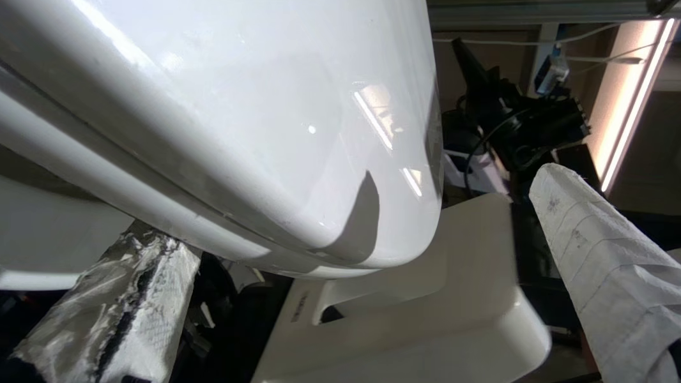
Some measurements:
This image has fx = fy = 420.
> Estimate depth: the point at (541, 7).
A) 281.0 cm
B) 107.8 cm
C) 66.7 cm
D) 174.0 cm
B) 107.8 cm
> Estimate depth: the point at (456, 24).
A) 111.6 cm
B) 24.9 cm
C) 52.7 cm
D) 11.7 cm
A) 111.6 cm
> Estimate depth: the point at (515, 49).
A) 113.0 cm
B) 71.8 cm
A) 113.0 cm
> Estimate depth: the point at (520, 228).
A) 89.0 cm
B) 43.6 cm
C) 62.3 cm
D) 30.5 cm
D) 30.5 cm
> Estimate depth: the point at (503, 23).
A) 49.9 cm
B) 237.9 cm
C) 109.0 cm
C) 109.0 cm
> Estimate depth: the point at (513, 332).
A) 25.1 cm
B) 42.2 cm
A) 25.1 cm
